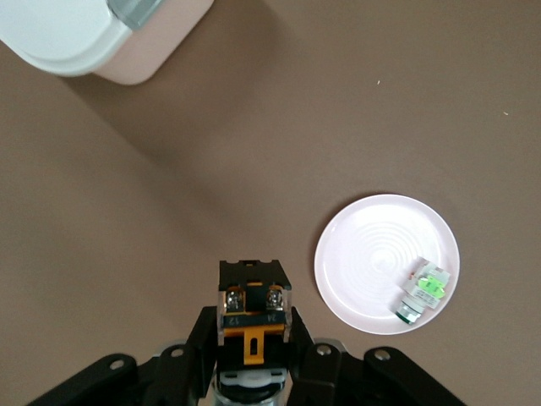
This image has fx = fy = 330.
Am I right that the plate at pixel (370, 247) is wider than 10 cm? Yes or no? yes
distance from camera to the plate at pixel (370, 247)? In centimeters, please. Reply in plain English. Relative to the camera, the plate at pixel (370, 247) sits at a depth of 43.2 cm.
